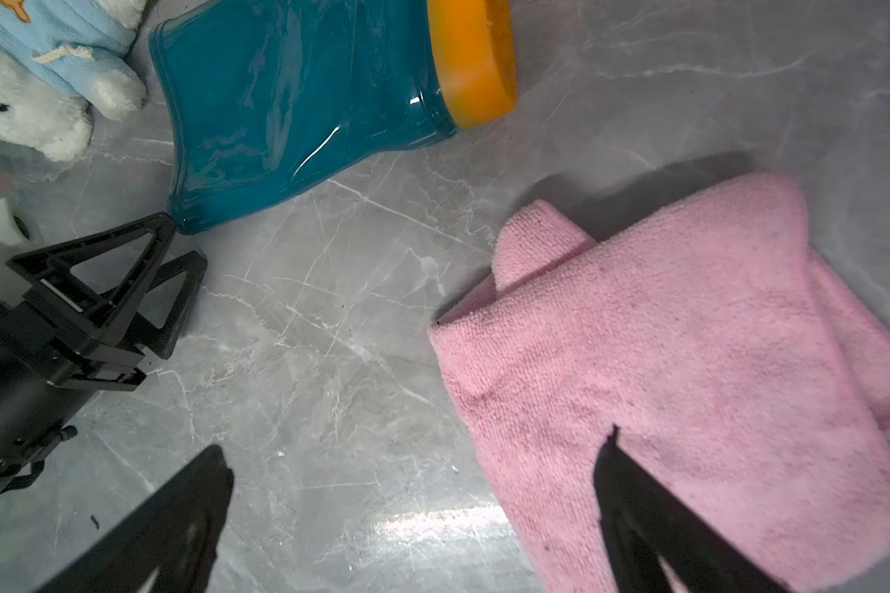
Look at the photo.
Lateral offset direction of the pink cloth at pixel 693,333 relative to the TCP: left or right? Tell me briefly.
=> Relative to the gripper, the pink cloth at pixel 693,333 is on the right.
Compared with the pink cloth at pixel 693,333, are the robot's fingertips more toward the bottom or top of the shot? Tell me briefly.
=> The robot's fingertips are nearer the bottom of the shot than the pink cloth at pixel 693,333.
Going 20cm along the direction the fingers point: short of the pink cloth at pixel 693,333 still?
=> Nope.
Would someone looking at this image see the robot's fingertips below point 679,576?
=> Nope.
